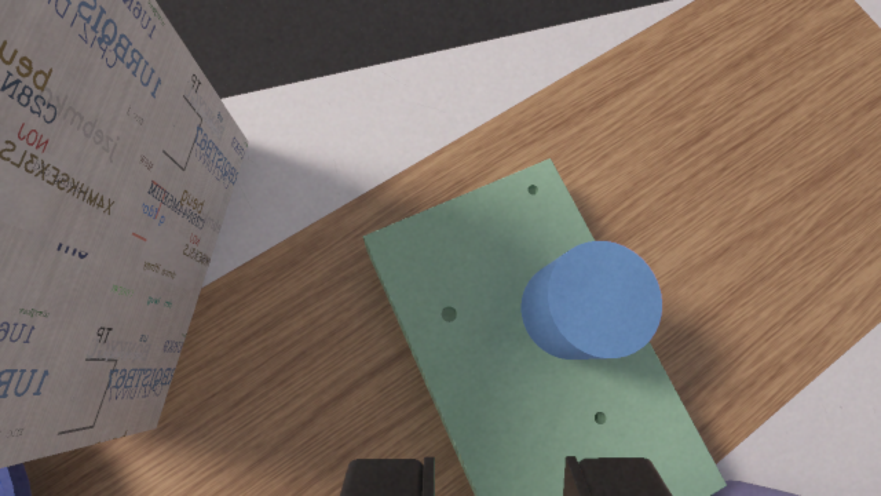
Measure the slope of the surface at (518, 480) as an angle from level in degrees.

0

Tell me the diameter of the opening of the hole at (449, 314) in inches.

0.3

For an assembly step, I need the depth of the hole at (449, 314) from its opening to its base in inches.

0.2

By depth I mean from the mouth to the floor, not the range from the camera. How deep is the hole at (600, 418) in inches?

0.4

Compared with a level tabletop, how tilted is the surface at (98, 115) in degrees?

90

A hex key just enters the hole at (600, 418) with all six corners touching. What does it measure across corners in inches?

0.2

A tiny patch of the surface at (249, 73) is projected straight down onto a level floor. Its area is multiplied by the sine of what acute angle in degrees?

0

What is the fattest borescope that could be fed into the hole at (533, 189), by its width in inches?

0.2

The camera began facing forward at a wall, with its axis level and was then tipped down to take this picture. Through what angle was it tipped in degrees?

75

